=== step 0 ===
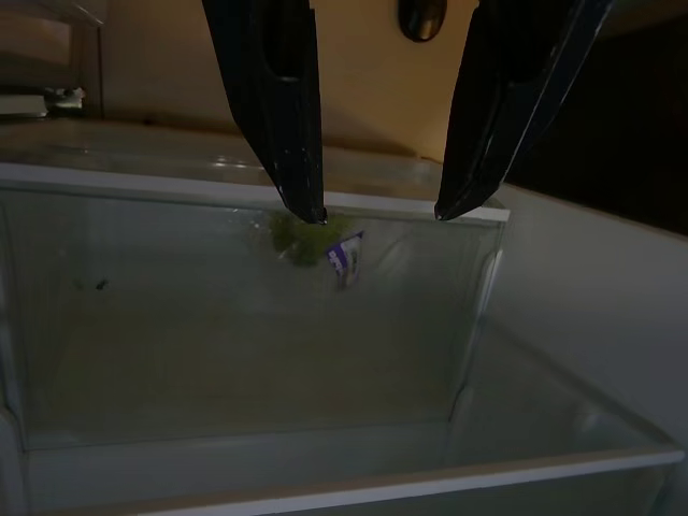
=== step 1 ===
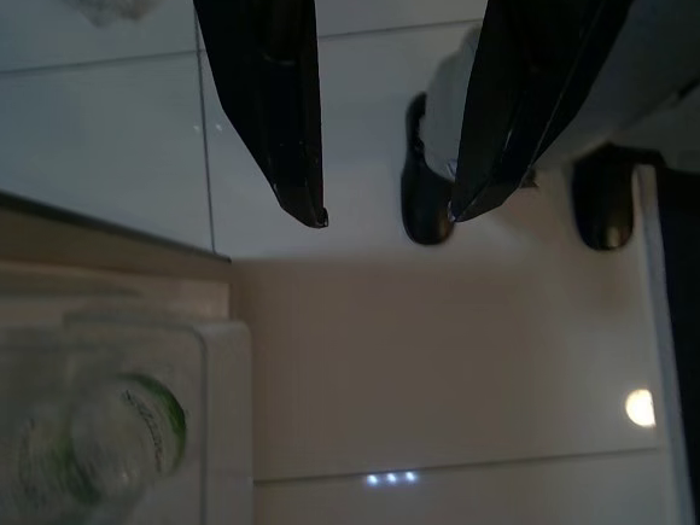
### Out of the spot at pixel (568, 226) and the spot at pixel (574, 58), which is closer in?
spot at pixel (574, 58)

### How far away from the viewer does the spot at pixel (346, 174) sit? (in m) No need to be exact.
0.64

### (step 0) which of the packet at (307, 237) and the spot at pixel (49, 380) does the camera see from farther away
packet at (307, 237)

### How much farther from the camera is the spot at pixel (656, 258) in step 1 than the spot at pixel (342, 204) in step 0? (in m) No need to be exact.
0.23

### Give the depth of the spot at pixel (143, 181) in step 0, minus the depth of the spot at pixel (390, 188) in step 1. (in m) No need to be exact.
-0.30

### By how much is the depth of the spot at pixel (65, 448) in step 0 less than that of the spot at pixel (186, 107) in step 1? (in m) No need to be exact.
0.24

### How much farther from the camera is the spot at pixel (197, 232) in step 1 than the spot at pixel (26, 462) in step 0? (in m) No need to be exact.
0.24

